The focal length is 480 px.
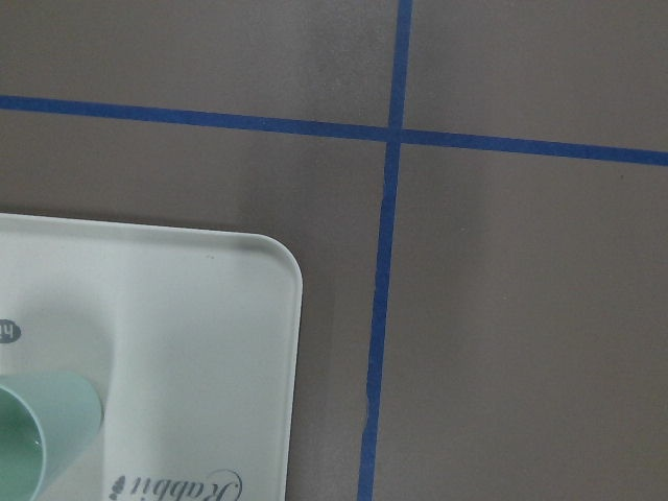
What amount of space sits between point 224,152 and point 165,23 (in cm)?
10.4

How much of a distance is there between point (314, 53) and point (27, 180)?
222 mm

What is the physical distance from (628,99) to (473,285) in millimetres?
175

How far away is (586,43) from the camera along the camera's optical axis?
346mm

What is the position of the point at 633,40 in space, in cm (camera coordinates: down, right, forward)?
(-15.1, 21.6, 34.7)

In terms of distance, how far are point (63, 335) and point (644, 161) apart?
16.74 inches

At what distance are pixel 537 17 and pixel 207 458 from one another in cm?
38.8

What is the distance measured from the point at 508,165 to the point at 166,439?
0.304 meters

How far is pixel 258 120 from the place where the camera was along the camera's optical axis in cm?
34.2

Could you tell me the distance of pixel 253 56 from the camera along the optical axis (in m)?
0.345

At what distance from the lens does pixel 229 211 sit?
33.9 cm

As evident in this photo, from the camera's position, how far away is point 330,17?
0.347m

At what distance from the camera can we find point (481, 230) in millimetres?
339

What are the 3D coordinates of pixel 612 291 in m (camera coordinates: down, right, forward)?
(0.030, 0.195, 0.337)

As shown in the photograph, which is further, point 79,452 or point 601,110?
point 601,110

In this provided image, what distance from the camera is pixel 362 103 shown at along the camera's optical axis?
343 millimetres

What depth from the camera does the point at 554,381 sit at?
33.3 cm

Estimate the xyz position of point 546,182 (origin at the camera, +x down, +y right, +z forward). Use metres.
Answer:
(-0.047, 0.150, 0.341)

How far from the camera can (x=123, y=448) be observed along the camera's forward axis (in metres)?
0.326

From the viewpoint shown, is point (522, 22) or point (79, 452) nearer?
point (79, 452)
